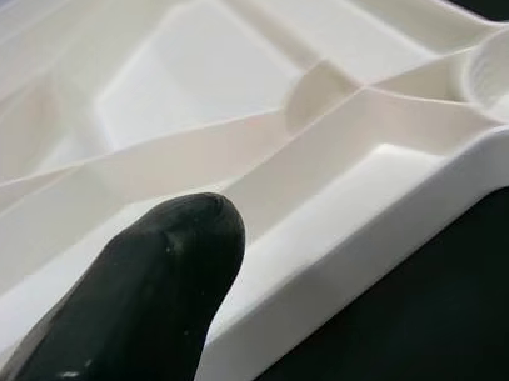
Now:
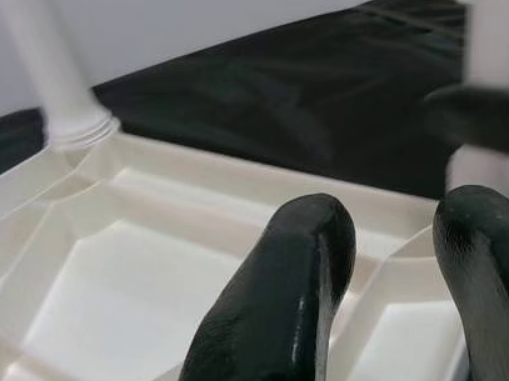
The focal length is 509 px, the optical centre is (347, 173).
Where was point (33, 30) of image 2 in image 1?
out of view
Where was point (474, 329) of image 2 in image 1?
on the gripper
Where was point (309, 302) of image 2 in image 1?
on the gripper
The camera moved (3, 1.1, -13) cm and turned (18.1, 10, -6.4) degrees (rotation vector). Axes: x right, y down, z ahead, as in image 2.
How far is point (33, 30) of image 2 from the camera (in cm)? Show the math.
Match in image 1: out of view, so can't triangulate
Depth by eye ~ 37.2 cm
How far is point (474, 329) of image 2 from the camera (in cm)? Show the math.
Match in image 1: it moves with the camera, so can't triangulate
Depth by eye ~ 8.2 cm
